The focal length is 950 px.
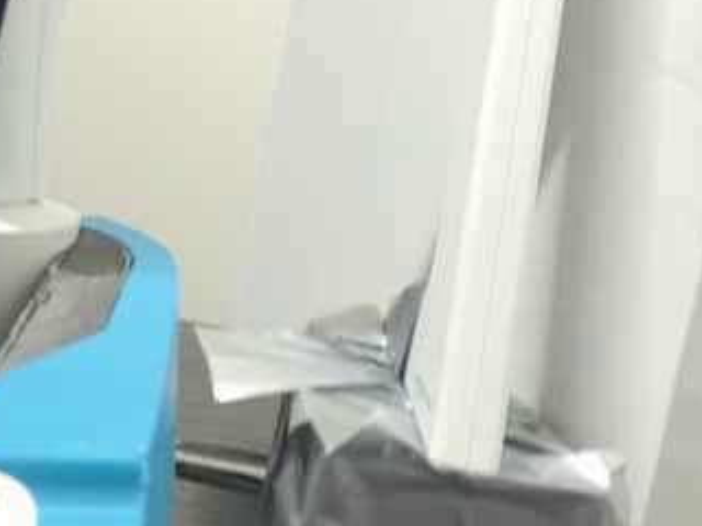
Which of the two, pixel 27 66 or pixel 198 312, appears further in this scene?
pixel 198 312

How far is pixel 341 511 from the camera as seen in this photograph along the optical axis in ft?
0.938

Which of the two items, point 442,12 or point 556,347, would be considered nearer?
point 556,347

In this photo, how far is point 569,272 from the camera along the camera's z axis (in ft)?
1.153

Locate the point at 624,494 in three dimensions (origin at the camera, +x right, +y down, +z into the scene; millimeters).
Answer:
(81, 69, 309)

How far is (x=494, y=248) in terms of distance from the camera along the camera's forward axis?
0.290 meters

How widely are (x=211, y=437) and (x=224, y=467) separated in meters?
0.035

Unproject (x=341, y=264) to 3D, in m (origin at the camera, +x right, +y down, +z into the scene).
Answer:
(-0.005, 0.000, 0.480)

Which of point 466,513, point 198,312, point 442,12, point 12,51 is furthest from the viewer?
point 198,312

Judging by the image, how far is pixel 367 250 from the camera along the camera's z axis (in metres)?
0.456

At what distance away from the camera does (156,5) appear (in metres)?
1.047

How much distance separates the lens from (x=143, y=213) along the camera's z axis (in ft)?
3.572

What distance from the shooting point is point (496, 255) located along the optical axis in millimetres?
290

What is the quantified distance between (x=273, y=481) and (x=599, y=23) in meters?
0.200

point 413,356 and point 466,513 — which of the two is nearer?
point 466,513

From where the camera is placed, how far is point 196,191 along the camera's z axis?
1.080 meters

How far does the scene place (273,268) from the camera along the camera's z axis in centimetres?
56.1

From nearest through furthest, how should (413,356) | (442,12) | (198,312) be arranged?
(413,356) < (442,12) < (198,312)

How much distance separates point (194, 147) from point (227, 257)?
5.18 inches

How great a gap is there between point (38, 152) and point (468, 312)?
18.8 centimetres

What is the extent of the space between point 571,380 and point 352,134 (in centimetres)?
19.1

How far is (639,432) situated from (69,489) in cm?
27.2

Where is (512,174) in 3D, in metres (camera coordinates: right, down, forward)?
(0.048, -0.027, 0.291)
